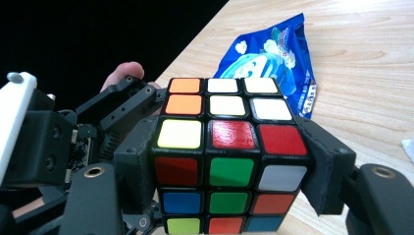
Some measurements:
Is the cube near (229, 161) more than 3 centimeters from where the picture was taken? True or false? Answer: true
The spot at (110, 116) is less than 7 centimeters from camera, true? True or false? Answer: false
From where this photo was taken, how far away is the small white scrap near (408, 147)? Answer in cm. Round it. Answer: Estimated at 18 centimeters.
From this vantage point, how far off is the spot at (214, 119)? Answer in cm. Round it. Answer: It's about 9 centimeters away.
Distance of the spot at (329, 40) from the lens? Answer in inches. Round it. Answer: The depth is 12 inches.
